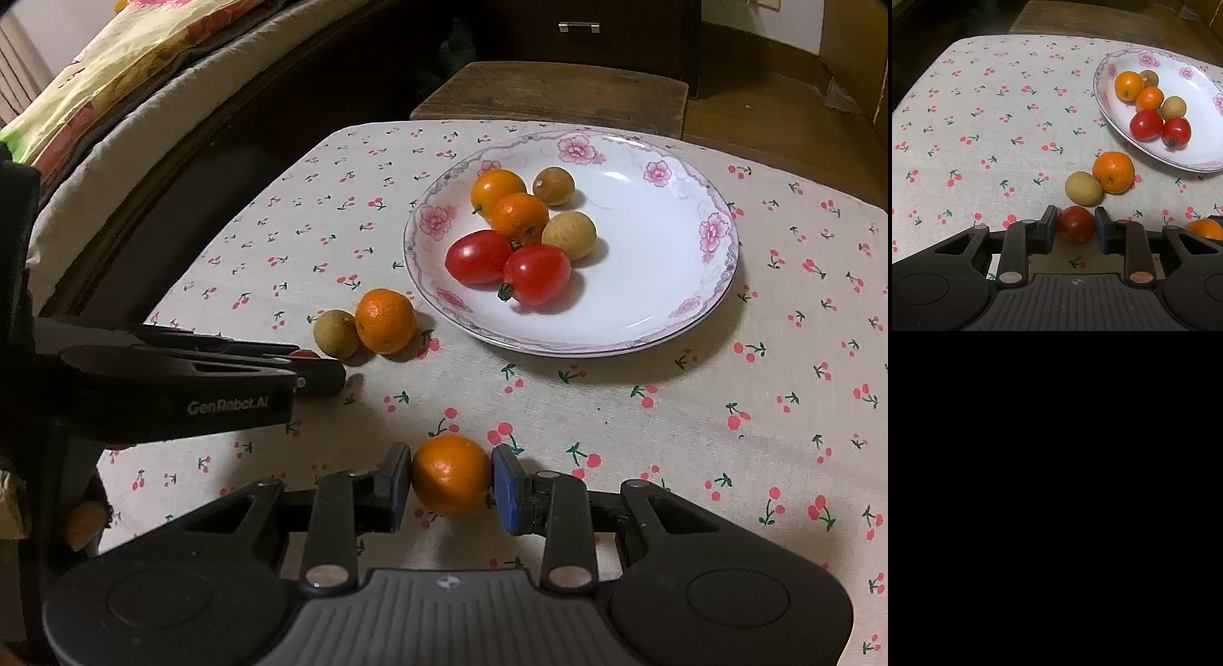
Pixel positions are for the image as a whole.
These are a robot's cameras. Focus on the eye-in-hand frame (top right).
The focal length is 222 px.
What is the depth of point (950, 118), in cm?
20.7
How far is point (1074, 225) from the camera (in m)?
0.140
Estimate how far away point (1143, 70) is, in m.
0.243
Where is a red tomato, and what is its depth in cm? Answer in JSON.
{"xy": [1075, 224], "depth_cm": 14.0}
